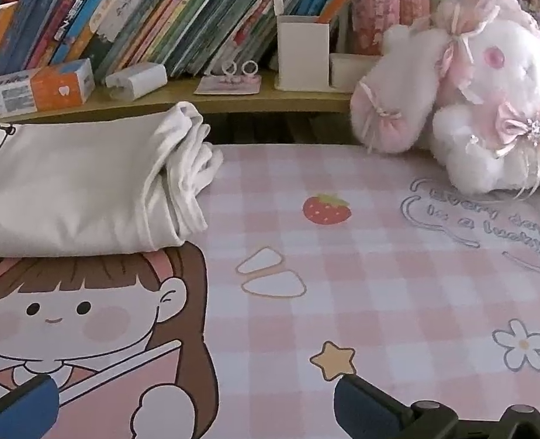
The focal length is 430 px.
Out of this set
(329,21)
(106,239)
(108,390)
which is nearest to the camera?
(108,390)

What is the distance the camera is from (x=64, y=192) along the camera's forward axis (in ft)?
0.960

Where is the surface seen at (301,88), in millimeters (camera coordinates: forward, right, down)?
(436, 36, -134)

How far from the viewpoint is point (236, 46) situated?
1.498ft

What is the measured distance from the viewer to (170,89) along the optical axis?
45.2 cm

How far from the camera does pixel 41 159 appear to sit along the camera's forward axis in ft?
1.071

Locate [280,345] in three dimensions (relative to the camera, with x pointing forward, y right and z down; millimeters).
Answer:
(238, 7, 70)

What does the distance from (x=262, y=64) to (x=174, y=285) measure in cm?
31.1

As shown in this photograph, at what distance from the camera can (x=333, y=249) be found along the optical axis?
0.305 m

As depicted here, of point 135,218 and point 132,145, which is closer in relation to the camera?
point 135,218

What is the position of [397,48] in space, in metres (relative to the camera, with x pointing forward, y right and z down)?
(0.380, 0.124, -0.161)

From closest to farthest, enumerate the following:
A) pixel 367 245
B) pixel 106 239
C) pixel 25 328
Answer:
1. pixel 25 328
2. pixel 106 239
3. pixel 367 245

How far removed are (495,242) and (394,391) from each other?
17.0cm

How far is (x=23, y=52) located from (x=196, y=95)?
0.224 meters

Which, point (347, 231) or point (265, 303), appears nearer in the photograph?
point (265, 303)

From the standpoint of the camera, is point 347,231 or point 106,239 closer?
point 106,239

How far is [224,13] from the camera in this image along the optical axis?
43.5 centimetres

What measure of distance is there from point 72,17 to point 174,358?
394mm

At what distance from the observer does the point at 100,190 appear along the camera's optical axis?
296mm

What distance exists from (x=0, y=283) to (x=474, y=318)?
1.079 feet

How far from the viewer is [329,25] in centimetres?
43.0

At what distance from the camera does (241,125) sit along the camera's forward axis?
0.462m

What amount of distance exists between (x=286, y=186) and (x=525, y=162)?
21.3 cm
